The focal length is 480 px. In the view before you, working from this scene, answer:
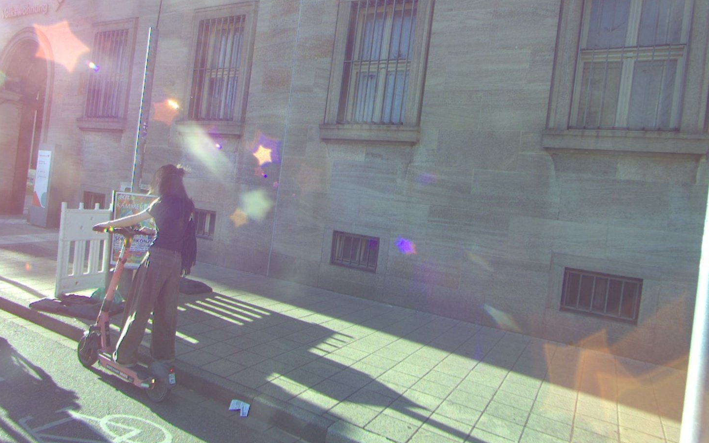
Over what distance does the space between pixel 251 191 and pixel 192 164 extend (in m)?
1.60

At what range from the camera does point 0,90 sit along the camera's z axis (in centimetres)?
1260

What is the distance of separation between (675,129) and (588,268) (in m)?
1.82

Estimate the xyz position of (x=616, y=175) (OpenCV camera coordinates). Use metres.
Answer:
(3.14, -0.53, 6.12)

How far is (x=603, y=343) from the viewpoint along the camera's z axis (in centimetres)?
610

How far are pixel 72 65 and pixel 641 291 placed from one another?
40.4 ft

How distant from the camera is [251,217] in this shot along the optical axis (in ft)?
27.9

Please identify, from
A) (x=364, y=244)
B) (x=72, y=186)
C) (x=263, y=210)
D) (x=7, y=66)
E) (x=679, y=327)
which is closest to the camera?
(x=679, y=327)

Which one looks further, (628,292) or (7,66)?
(7,66)

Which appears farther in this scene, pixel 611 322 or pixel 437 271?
pixel 437 271

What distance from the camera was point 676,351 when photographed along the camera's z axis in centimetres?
581

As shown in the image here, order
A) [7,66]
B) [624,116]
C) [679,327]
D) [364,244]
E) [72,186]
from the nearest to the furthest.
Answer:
[679,327], [624,116], [364,244], [72,186], [7,66]

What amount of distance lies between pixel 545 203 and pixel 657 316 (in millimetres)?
1721

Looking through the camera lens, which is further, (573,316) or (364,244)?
(364,244)

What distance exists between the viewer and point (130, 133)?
10.1 m

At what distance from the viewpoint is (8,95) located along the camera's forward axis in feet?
42.0

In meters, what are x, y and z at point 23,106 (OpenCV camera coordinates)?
(-9.77, -3.26, 13.33)

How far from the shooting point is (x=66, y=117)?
11167 mm

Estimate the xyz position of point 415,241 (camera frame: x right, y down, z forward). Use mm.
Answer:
(881, 273, 7179)

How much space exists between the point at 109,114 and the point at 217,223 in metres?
4.47

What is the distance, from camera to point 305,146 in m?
8.09

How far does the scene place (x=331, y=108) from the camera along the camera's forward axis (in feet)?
25.7

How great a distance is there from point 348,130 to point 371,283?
2.32 m
